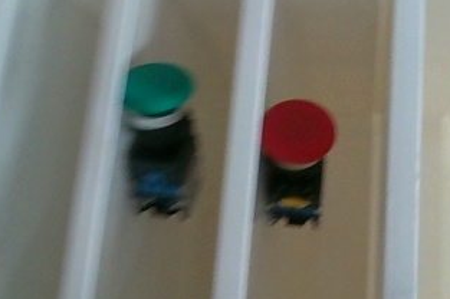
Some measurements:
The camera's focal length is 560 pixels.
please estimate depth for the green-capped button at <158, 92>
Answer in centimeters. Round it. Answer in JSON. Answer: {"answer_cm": 26}
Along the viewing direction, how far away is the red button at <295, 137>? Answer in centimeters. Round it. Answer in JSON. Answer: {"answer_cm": 27}
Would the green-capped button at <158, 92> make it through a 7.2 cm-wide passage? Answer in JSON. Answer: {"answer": true}
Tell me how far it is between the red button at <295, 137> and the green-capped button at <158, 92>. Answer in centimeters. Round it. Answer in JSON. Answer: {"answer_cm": 7}
